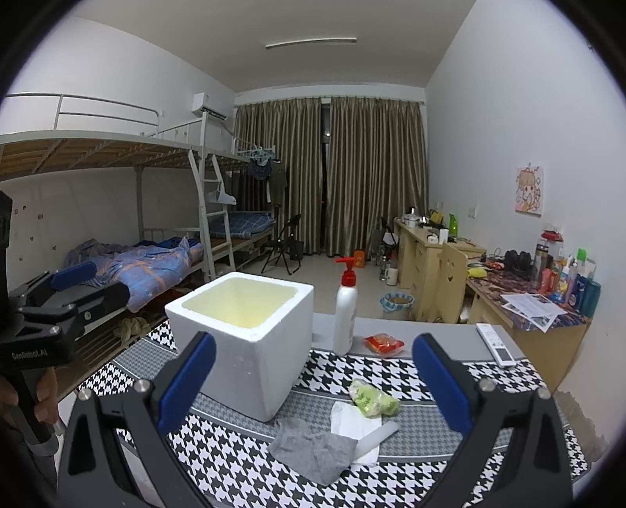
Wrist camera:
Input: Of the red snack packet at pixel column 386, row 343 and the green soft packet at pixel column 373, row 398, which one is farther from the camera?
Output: red snack packet
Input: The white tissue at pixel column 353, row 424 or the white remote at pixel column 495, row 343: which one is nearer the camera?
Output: white tissue
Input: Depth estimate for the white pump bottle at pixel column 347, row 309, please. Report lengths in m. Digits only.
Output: 0.436
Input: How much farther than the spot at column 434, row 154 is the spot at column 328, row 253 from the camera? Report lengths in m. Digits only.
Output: 1.030
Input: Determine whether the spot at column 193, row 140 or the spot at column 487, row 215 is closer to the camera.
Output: spot at column 487, row 215
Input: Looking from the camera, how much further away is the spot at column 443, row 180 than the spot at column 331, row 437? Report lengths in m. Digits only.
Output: 2.457
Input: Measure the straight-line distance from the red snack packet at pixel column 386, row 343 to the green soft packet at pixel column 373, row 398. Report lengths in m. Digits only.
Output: 0.167
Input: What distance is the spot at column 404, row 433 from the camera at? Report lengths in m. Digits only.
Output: 0.271
